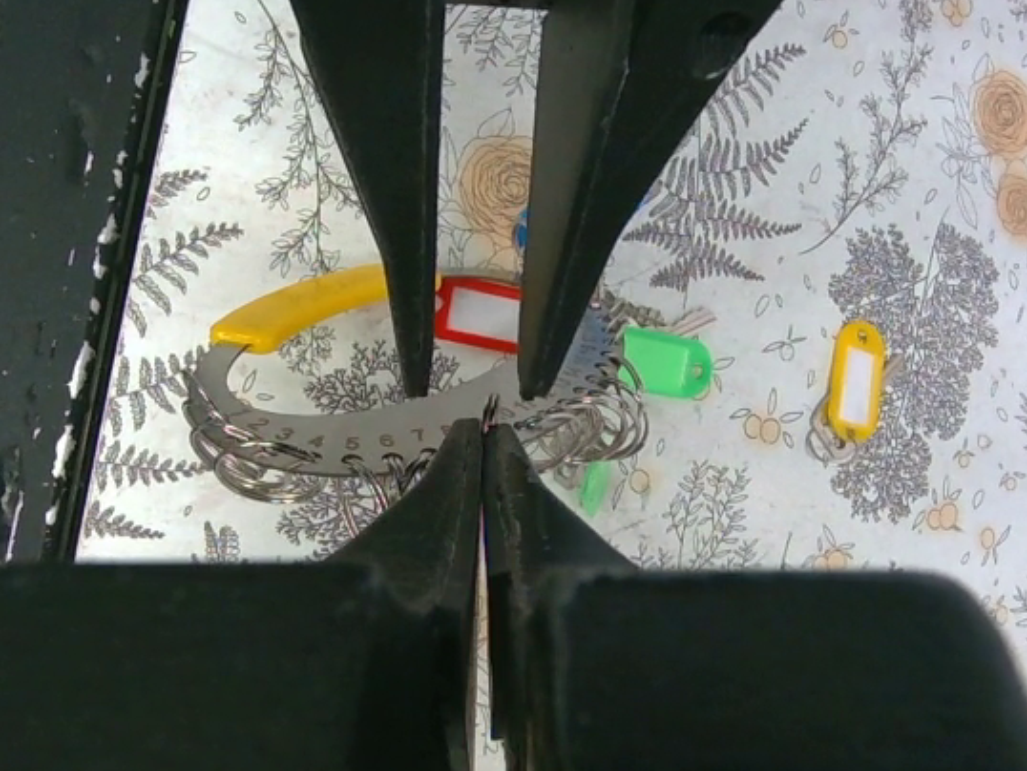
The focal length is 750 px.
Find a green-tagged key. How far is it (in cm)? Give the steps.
Pixel: (667, 361)
Edge pixels: (660, 394), (672, 332)
Size in the image = sqrt((672 - 660)^2 + (394 - 332)^2) = 63 px
True size ≈ 2.3 cm
Depth = focal length * true size / size in the image = 750 * 2.3 / 63 = 27.4 cm
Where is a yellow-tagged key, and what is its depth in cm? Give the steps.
Pixel: (858, 382)
Edge pixels: (848, 442), (864, 321)
Size in the image = sqrt((864 - 848)^2 + (442 - 321)^2) = 122 px
True size ≈ 4.9 cm
Depth = focal length * true size / size in the image = 750 * 4.9 / 122 = 30.1 cm
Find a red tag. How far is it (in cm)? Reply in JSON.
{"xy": [478, 312], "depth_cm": 25.2}
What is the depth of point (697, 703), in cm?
3.1
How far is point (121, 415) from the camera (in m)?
0.220
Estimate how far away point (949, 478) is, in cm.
31.0
